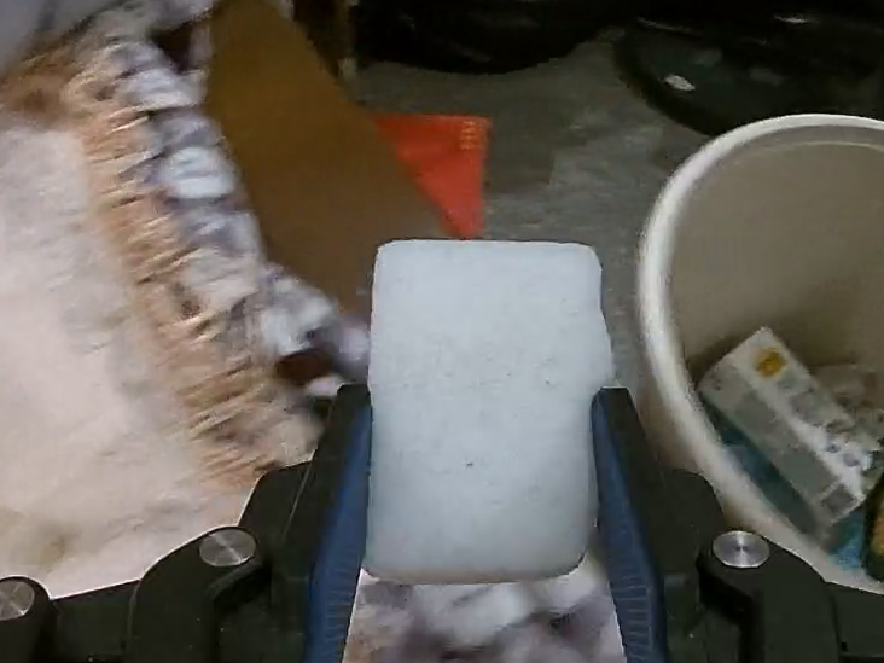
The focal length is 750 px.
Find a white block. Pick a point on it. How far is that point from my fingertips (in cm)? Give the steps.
Where the fingertips would meet: pixel (480, 429), depth ≈ 13.1 cm
White block: pixel (488, 336), depth ≈ 12.0 cm
Forward = object depth − fingertip depth = 12.0 − 13.1 = -1.1 cm
Right of the fingertips ≈ 0.1 cm
Down from the fingertips ≈ -1.8 cm
Straight-line distance = √(forward² + right² + down²) = √((-1.1)² + 0.1² + (-1.8)²) = 2.1 cm
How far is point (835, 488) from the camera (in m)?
0.37
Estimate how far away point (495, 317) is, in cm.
12.2
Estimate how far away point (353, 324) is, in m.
0.23
